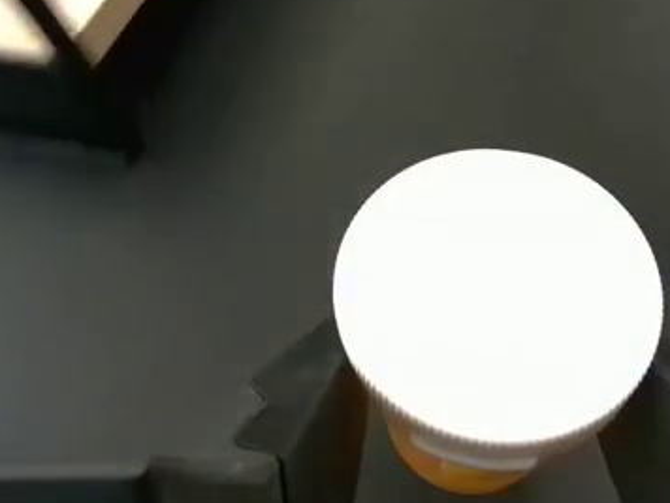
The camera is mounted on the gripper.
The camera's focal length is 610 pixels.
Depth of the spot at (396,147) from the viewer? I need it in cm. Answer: The estimated depth of the spot at (396,147) from the camera is 20.6 centimeters.
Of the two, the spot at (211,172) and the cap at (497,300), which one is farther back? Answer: Of the spot at (211,172) and the cap at (497,300), the more distant from the viewpoint is the spot at (211,172).
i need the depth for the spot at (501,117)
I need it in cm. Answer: The spot at (501,117) appears at a camera distance of 20.5 centimeters.
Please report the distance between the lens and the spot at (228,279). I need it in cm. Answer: The camera sees the spot at (228,279) at a depth of 19.2 centimeters.
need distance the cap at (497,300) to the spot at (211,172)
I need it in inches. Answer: The segment joining the cap at (497,300) and the spot at (211,172) has a length of 6.0 inches.
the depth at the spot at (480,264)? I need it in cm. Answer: The distance from the camera to the spot at (480,264) is 8.2 centimeters.
